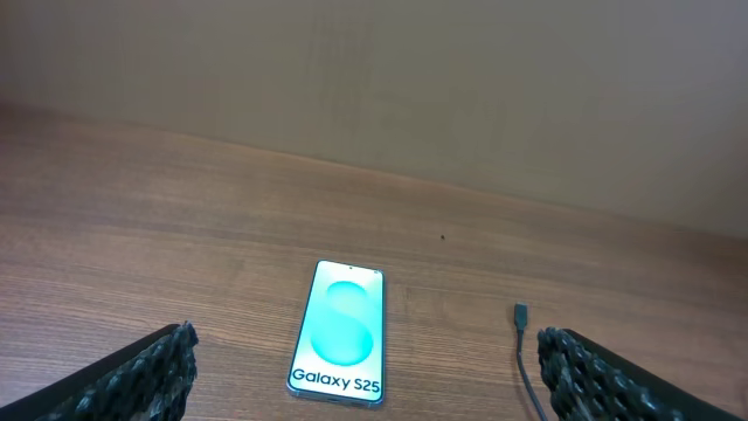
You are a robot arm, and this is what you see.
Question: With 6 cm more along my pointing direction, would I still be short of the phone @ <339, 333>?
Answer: yep

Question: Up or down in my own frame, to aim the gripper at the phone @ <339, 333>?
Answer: down

